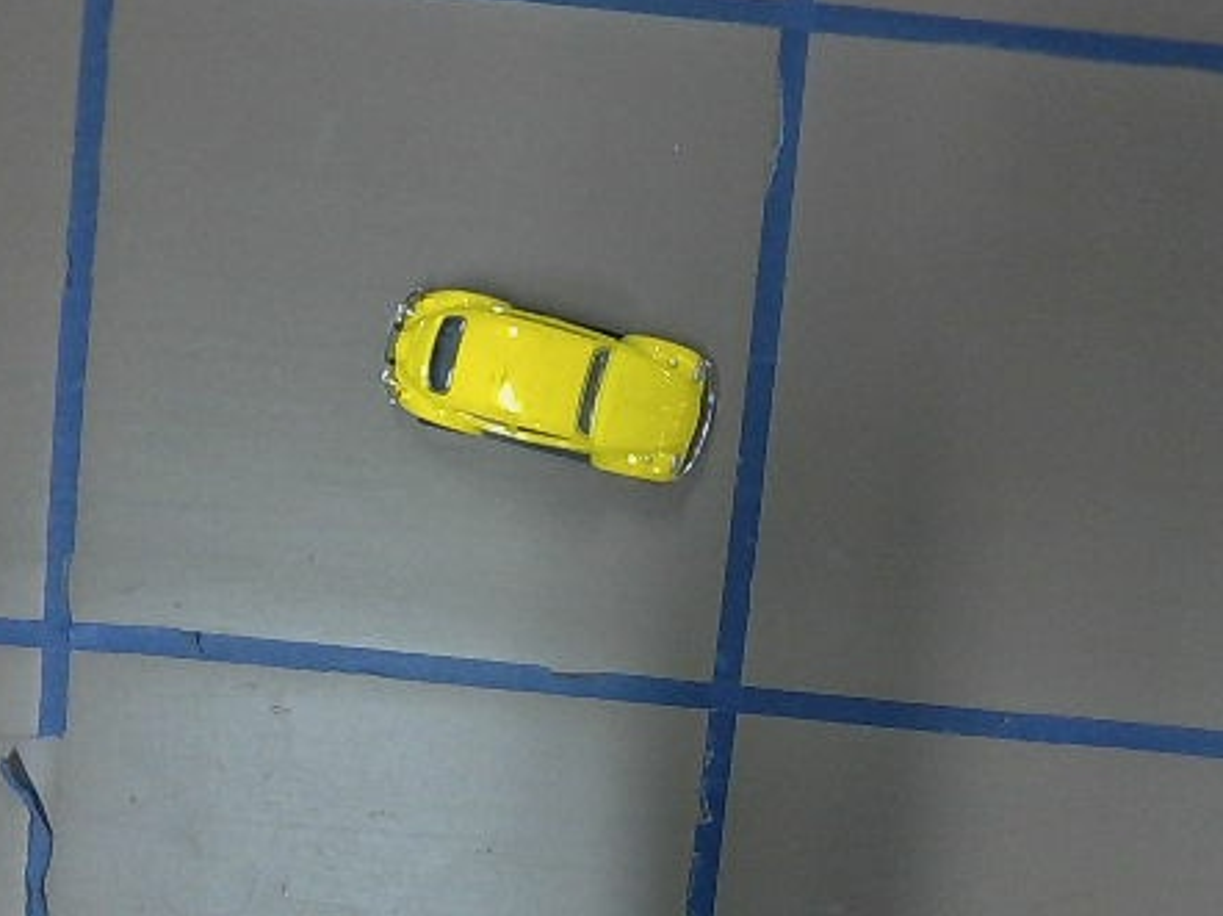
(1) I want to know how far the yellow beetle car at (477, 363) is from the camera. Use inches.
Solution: 16.8
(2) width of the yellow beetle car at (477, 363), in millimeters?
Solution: 41
